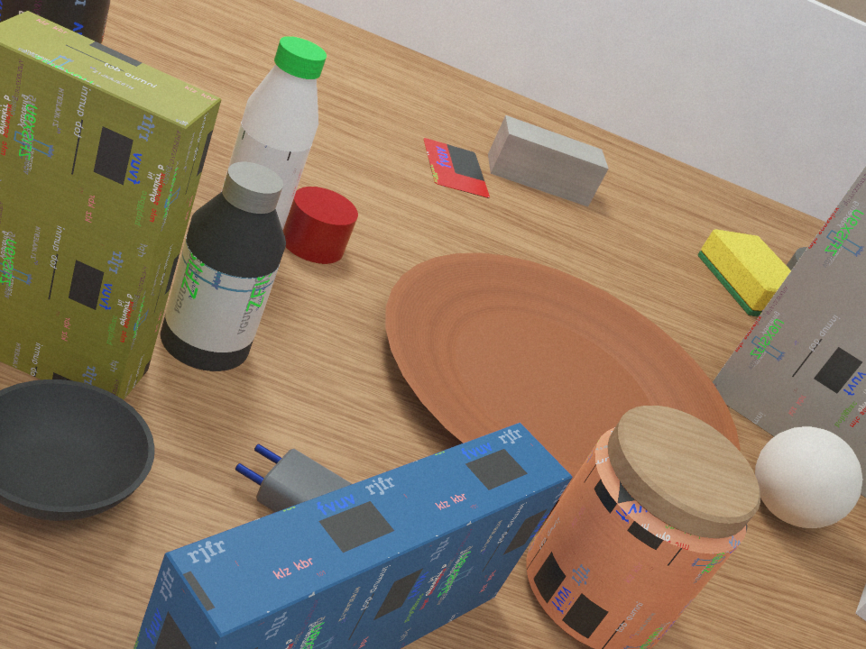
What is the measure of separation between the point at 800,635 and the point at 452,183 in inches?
18.66

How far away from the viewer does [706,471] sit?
1.559 feet

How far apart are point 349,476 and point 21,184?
0.23 metres

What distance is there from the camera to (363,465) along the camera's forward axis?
552 mm

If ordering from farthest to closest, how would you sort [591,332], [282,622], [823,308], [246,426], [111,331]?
[591,332]
[823,308]
[246,426]
[111,331]
[282,622]

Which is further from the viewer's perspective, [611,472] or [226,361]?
[226,361]

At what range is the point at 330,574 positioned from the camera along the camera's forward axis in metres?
0.36

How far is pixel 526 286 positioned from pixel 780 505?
0.802 feet

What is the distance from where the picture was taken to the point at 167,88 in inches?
17.32

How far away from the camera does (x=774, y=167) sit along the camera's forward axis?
1136 millimetres

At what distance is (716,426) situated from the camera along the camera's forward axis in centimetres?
69.0

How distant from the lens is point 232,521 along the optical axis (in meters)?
0.49

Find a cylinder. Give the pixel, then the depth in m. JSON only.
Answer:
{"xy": [319, 224], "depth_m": 0.676}

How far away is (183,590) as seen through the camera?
13.28 inches

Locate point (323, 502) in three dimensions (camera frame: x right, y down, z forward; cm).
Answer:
(-4.4, 7.1, 38.7)

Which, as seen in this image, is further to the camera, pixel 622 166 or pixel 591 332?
pixel 622 166

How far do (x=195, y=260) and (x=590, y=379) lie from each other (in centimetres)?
30.6

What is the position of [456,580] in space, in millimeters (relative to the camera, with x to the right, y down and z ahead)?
(11, 118, 449)

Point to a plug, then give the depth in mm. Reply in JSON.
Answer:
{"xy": [291, 479], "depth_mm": 496}
